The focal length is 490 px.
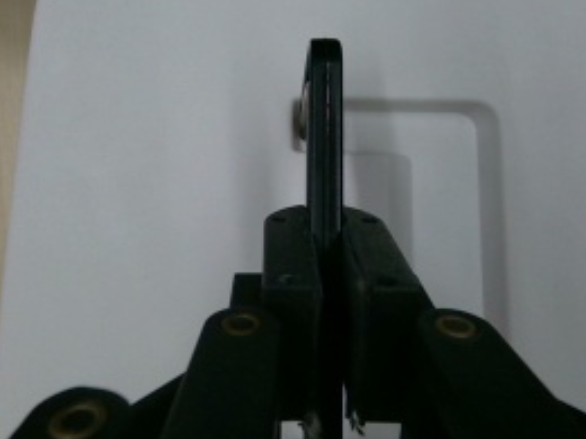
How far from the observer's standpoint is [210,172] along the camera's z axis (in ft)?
0.46

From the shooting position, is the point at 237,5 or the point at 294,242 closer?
the point at 294,242

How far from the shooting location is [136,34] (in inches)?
5.50

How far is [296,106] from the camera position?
139 millimetres

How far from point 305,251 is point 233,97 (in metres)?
0.07

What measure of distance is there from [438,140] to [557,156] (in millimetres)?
32

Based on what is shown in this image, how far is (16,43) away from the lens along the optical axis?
0.965ft

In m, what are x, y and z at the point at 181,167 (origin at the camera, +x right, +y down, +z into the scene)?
(-0.032, -0.015, 0.139)

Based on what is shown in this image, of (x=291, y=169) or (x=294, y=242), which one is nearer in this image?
(x=294, y=242)

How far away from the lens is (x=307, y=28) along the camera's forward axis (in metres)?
0.14

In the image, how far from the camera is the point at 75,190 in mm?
137

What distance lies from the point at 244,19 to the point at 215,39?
0.41 inches

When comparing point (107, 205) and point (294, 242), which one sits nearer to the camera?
point (294, 242)

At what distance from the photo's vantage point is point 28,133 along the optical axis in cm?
13.6

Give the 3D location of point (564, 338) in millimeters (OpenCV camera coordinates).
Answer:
(70, 31, 131)

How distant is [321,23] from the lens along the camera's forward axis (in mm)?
140

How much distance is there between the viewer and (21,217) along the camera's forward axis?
0.13 meters

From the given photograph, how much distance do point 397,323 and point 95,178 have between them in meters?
0.10

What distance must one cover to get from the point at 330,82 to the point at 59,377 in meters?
0.10

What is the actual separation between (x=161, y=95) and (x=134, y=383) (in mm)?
81

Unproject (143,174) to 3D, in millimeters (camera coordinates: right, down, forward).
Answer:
(-43, -13, 139)
